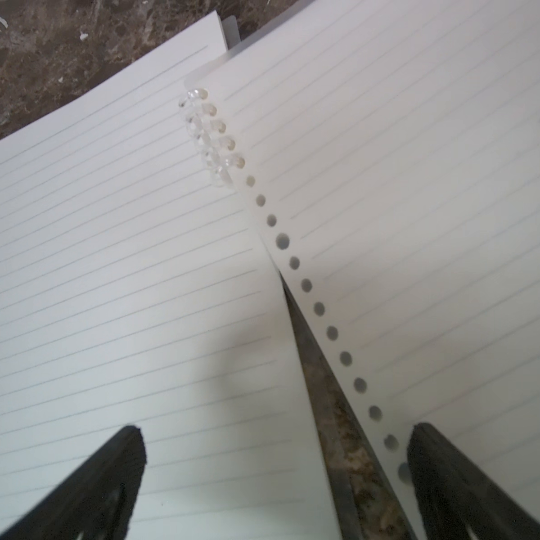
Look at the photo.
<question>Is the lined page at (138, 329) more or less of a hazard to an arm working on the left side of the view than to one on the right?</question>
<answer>more</answer>
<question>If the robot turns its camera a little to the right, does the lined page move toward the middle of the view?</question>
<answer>no</answer>
